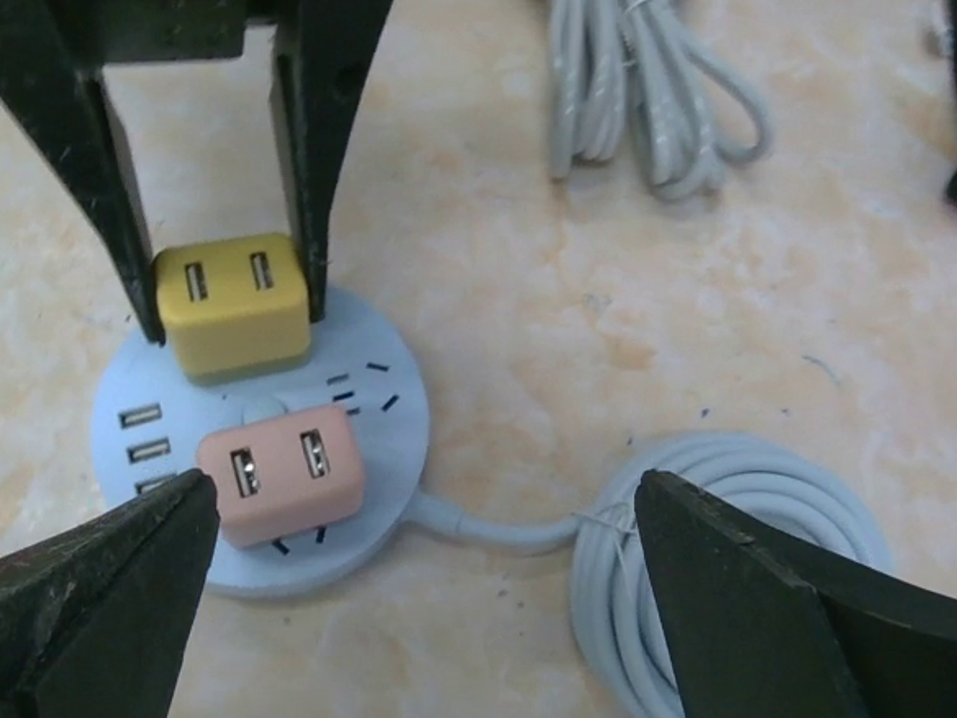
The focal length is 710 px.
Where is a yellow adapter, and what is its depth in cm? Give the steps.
Pixel: (231, 287)
Endpoints: (161, 318), (307, 298)
Size in the image = √((307 − 161)² + (318 − 298)²) = 147 px
Physical size ≈ 3.9 cm
Depth = focal length × physical size / size in the image = 710 × 3.9 / 147 = 18.8 cm
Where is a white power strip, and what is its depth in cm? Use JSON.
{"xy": [358, 372], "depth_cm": 24.0}
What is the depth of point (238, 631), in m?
0.240
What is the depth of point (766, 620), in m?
0.093
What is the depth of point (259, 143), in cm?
29.6
